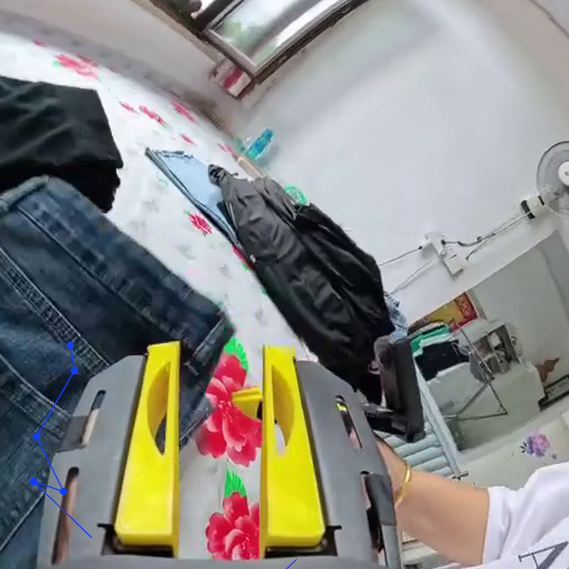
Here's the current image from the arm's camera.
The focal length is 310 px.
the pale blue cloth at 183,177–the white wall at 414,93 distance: 1.58 meters.
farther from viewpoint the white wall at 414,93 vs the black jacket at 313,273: The white wall.
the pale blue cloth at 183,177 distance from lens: 0.97 meters.
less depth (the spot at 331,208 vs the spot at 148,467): The spot at 148,467.
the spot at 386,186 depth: 1.89 meters.
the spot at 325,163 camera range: 2.01 meters.
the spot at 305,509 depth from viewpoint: 0.06 meters.
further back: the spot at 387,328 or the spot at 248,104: The spot at 248,104.
